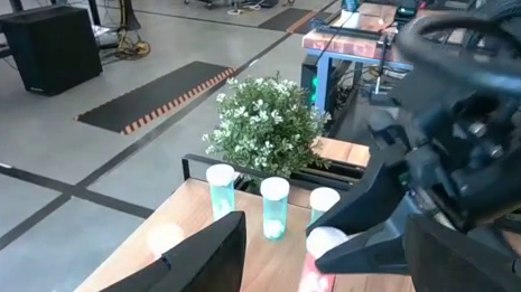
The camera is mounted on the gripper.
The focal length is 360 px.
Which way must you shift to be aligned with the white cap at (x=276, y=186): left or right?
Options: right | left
left
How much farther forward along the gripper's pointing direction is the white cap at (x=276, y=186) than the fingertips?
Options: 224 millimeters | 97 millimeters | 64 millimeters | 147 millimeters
224 millimeters
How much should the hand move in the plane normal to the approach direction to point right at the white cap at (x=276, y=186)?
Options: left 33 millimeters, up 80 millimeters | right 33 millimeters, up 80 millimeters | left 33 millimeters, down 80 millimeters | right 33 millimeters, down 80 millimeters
left 33 millimeters, down 80 millimeters
